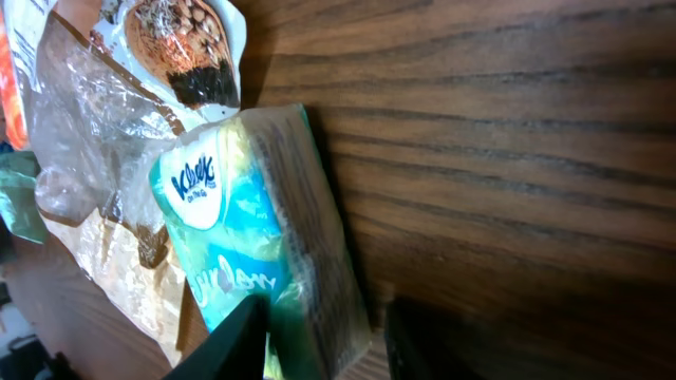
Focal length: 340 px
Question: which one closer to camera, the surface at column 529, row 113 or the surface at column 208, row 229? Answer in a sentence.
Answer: The surface at column 529, row 113 is in front.

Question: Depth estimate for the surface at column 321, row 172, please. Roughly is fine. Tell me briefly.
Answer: 4 inches, roughly.

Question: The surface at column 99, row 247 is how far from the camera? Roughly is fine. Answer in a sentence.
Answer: The surface at column 99, row 247 sits about 7 inches away.

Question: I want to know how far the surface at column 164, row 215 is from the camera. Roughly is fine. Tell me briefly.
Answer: Maybe 4 inches.

